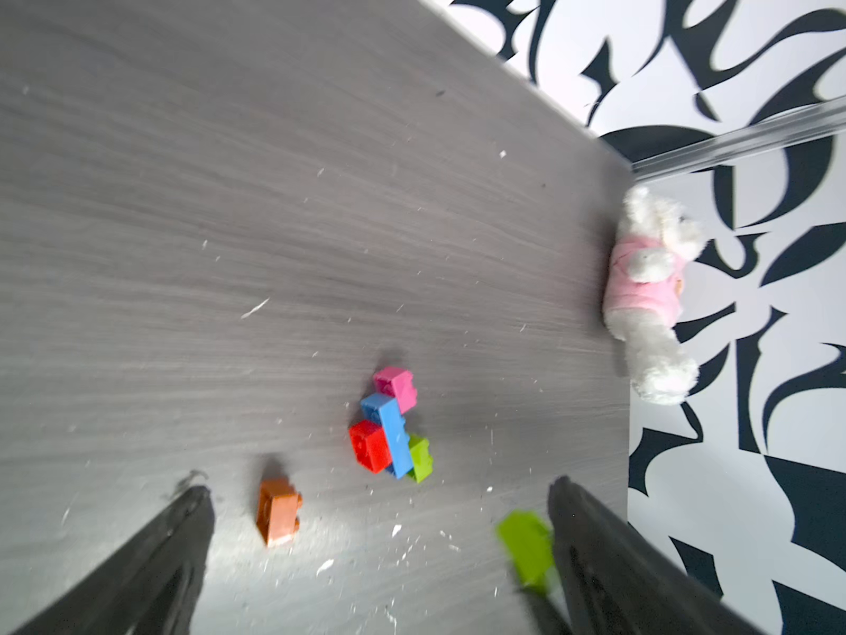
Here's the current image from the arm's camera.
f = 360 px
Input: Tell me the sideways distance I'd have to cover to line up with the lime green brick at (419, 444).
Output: Just about 4.0 centimeters right.
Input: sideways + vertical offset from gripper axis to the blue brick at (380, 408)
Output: You'd move 0.5 centimeters right and 11.8 centimeters down.
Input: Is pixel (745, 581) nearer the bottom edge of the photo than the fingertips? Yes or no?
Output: Yes.
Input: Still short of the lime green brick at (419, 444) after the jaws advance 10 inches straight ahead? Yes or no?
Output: No.
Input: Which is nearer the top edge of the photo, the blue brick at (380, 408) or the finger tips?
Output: The blue brick at (380, 408) is closer to the top edge than the finger tips.
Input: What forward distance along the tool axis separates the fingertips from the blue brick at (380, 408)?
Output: 17.0 centimeters.
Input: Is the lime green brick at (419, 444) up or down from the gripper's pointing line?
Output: It's down in the gripper's frame.
